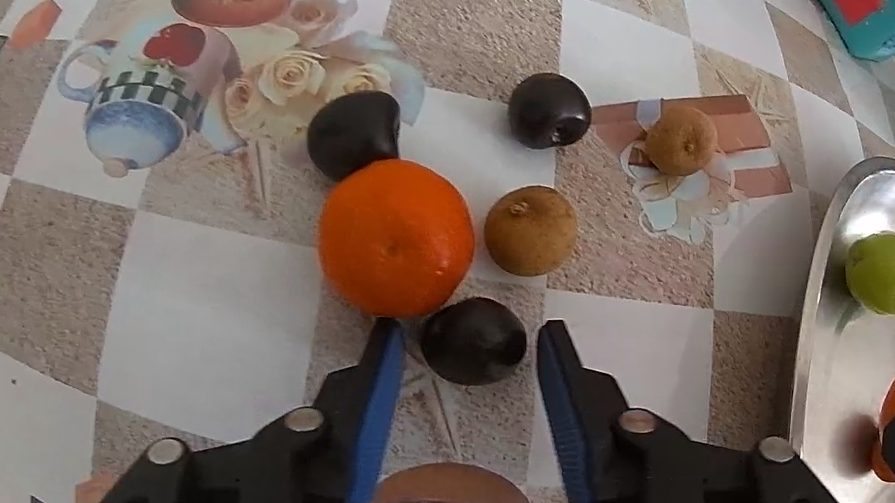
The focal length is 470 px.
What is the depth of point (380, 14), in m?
0.162
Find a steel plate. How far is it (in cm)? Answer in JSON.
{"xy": [851, 350], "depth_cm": 16.0}
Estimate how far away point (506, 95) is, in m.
0.162
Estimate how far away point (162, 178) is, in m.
0.129
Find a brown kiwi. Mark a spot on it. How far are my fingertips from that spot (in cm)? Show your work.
Where the fingertips would meet: pixel (464, 329), depth ≈ 13.1 cm
Brown kiwi: pixel (532, 222), depth ≈ 12.4 cm
Ahead = object depth − fingertip depth = 12.4 − 13.1 = -0.7 cm
Right of the fingertips ≈ 1.8 cm
Down from the fingertips ≈ -3.1 cm
Distance = √(ahead² + right² + down²) = √((-0.7)² + 1.8² + (-3.1)²) = 3.7 cm
